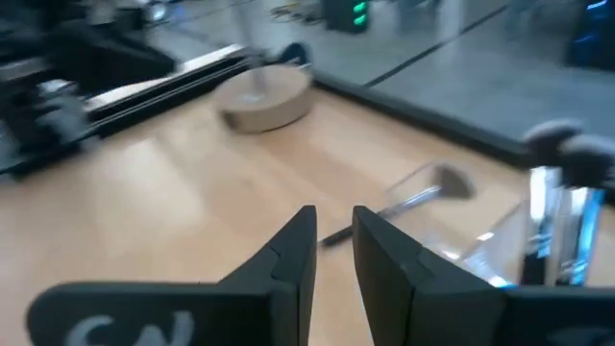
**The small round brownish jar near (x=264, y=96) — depth?
A) 1757 mm
B) 675 mm
C) 419 mm
D) 1089 mm**
C

**Distance to the spot at (x=294, y=22) exceeds distance to the spot at (x=331, y=51) by how much?
A) 355 mm
B) 536 mm
C) 1217 mm
D) 808 mm**
D

**Estimate depth: the spot at (x=260, y=200).
A) 316 mm
B) 493 mm
C) 129 mm
D) 202 mm**
A

**What's the depth of the spot at (x=537, y=27) in this frame?
A) 2600 mm
B) 5278 mm**
A

**Report the depth value at the spot at (x=86, y=24).
A) 62 mm
B) 129 mm
C) 269 mm**
C

**Range to the spot at (x=557, y=259)?
A) 153 mm
B) 430 mm
C) 257 mm**
A

**depth from camera for the spot at (x=154, y=169)
A) 381 mm
B) 655 mm**
A

